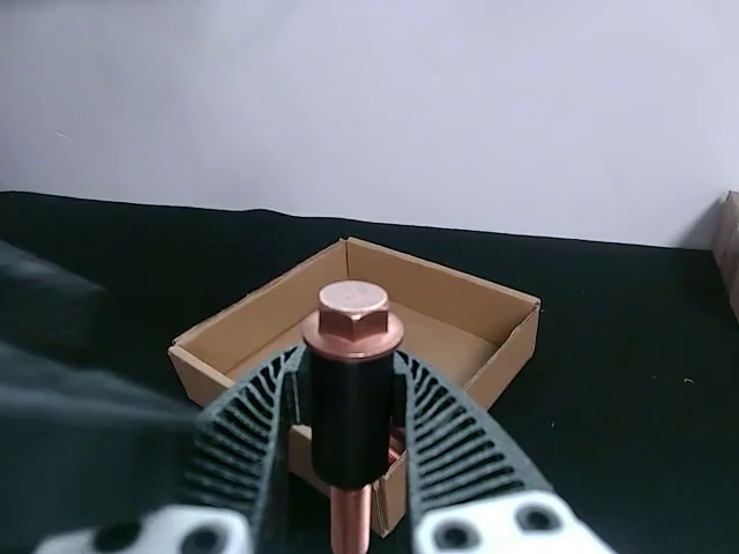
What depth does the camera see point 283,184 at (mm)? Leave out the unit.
572
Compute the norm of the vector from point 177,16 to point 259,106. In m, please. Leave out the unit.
0.109
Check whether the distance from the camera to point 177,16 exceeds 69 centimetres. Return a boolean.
false
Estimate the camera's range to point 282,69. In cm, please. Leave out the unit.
50.4
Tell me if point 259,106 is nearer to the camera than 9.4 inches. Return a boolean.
false
